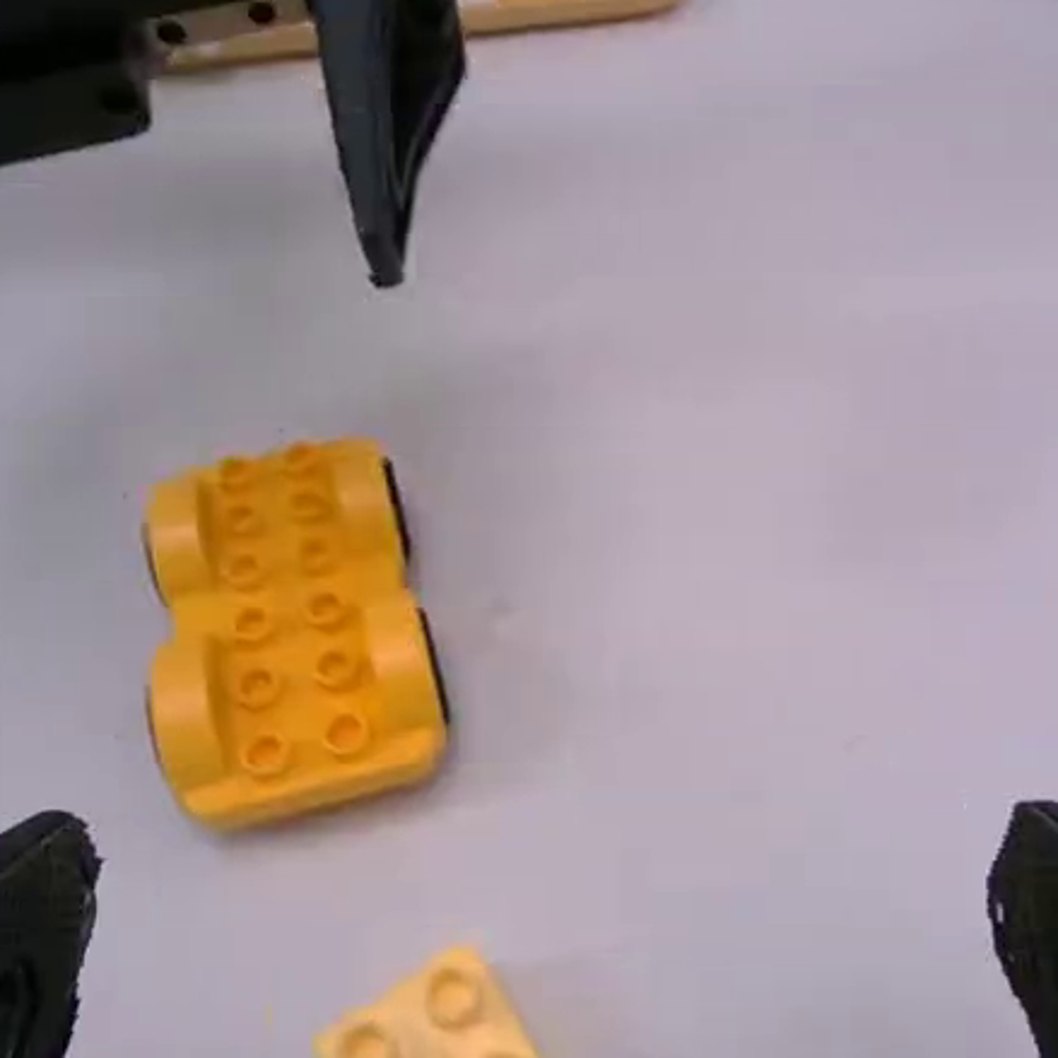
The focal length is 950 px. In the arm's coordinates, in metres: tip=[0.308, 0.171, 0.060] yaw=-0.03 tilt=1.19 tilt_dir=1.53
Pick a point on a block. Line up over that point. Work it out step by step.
Block: at (309, 509)
Going straight down, the gripper lands at: (549, 1053)
Error right in the picture ≈ -0.056 m
Error up in the picture ≈ 0.114 m
Picture right, in the arm's axes = (cos(yaw), sin(yaw)) = (cos(-0.03), sin(-0.03)) = (1.000, -0.030)
Picture up, in the arm's axes = (-sin(yaw), cos(yaw)) = (0.030, 1.000)
Move = error right × picture right + error up × picture up = -0.056 × (1.000, -0.030) + 0.114 × (0.030, 1.000) = (-0.053, 0.116) m
Target = tip + move = (0.308, 0.171) + (-0.053, 0.116) = (0.255, 0.287) m
Distance to move = √((-0.053)² + 0.116²) = 0.128 m
Already lined up (within 0.02 m)? 0.128 ≥ 0.02, so no
